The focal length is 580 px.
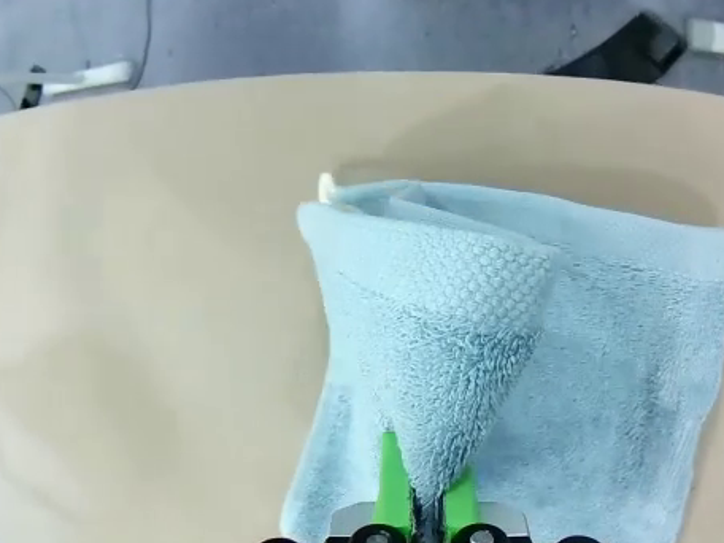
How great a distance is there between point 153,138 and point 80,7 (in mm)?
1780

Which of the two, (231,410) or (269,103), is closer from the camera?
(269,103)

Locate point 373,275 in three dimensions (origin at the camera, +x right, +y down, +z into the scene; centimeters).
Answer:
(0.3, 0.1, 14.0)

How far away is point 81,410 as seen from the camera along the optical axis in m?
0.46

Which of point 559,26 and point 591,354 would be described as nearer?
point 591,354

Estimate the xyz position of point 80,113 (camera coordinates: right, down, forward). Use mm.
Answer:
(-220, -125, 401)

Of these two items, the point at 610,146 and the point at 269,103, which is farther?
the point at 269,103

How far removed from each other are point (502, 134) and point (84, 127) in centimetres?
31.5

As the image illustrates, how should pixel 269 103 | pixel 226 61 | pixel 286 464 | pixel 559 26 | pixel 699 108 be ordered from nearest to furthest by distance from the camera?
1. pixel 699 108
2. pixel 269 103
3. pixel 286 464
4. pixel 559 26
5. pixel 226 61

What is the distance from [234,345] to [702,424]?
0.27 metres

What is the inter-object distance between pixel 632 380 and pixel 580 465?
49mm

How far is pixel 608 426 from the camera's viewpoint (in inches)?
9.07

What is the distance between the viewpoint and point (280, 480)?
35.6 centimetres

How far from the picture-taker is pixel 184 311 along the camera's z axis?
37.2 centimetres

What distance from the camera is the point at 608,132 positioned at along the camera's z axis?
233 millimetres

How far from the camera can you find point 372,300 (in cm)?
14.0

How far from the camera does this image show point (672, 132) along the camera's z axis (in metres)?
0.22

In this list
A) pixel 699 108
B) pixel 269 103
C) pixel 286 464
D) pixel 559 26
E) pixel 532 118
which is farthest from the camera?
pixel 559 26

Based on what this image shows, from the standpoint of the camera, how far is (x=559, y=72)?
1.01m

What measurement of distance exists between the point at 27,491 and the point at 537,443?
60.4 cm

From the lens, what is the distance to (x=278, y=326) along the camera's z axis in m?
0.33

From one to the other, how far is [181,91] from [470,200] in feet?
0.69

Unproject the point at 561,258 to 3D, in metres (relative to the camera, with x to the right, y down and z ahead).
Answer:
(0.082, -0.006, 0.228)
